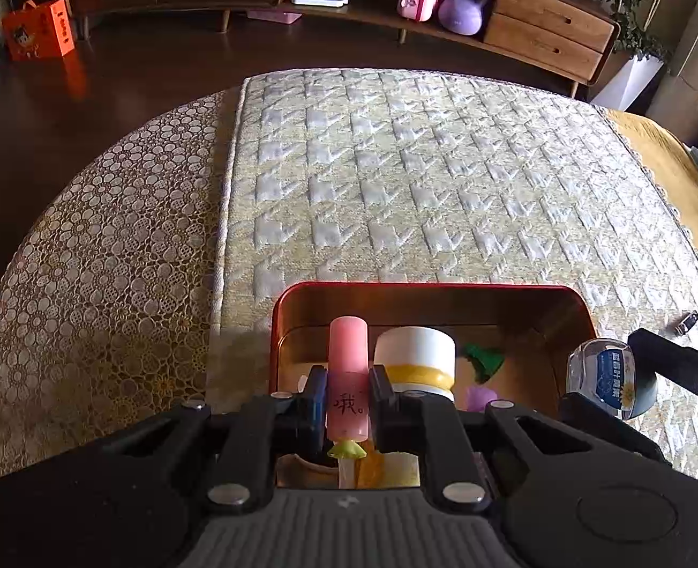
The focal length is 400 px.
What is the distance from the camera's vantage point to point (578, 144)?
0.418 m

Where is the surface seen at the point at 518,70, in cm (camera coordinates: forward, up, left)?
(144.3, 91.5, -73.0)

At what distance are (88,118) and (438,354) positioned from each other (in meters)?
1.463

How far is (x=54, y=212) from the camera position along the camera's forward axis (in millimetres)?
289

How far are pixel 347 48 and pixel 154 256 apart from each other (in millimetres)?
1502

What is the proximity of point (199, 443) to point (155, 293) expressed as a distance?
212mm

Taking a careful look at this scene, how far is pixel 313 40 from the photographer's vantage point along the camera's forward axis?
1.460 metres

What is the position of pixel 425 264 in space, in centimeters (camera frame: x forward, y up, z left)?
(29.2, 1.4, -5.6)

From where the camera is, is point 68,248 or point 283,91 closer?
point 68,248

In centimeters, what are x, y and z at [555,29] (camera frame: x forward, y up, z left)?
(115.9, 97.2, -79.5)

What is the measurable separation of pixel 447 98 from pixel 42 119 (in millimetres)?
1517

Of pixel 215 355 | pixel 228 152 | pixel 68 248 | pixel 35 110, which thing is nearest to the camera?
pixel 215 355

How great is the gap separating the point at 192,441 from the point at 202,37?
1.855m

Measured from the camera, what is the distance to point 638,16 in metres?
1.061

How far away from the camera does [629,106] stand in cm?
138.4

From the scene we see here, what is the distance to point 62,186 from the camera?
0.942m

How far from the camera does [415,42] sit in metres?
1.520

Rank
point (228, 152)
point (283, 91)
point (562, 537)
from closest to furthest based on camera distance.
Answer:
point (562, 537) < point (228, 152) < point (283, 91)

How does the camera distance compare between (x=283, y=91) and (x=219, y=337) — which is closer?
(x=219, y=337)

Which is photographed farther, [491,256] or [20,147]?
[20,147]

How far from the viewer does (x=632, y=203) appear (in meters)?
0.372

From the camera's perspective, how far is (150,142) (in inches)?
13.54

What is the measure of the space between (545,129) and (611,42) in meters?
1.299
